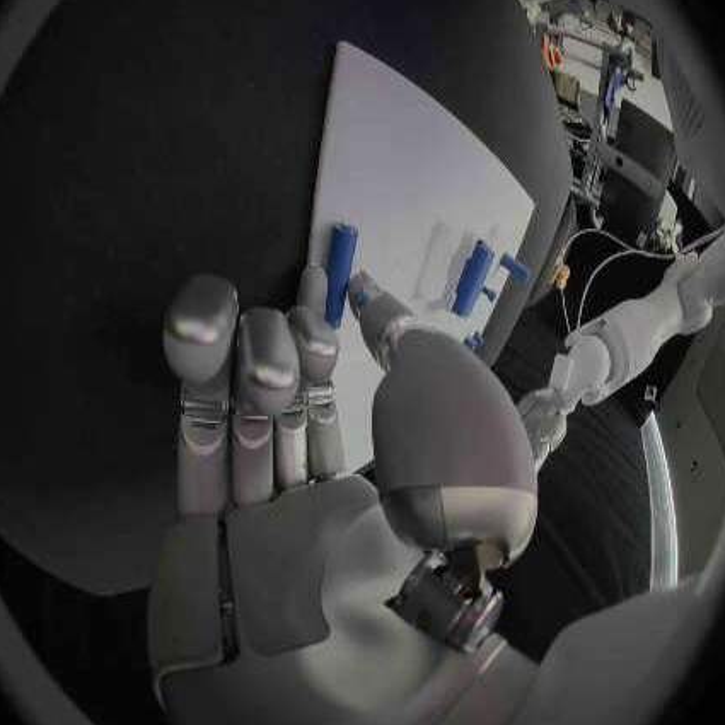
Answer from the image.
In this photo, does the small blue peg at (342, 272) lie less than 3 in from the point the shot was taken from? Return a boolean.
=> false
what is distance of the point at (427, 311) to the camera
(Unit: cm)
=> The camera is 23.0 cm from the point at (427, 311).
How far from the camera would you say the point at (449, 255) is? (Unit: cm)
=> Looks like 20.2 cm.
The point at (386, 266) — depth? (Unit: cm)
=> That's 16.3 cm.
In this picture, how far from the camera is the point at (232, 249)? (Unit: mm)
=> The depth is 98 mm.
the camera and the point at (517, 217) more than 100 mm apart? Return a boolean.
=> true
